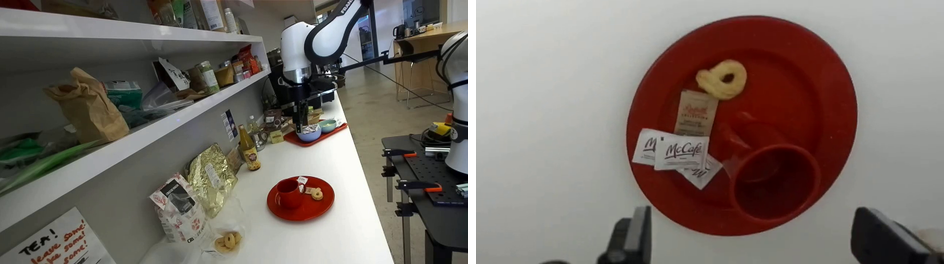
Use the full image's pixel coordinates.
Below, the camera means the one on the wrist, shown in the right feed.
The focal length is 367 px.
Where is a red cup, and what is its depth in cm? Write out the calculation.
Position in the image: (773, 174)
Edges: (745, 114), (789, 219)
Span in the image = √((789 - 745)² + (219 - 114)²) = 114 px
Actual span ≈ 12.7 cm
Distance from the camera = focal length · actual span / span in the image = 367 · 12.7 / 114 = 40.9 cm
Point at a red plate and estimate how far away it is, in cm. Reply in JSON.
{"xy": [790, 86], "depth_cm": 40.4}
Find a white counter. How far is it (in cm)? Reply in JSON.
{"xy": [511, 124], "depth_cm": 40.8}
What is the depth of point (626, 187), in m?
0.450
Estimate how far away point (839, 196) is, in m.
0.475
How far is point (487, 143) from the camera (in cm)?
41.7
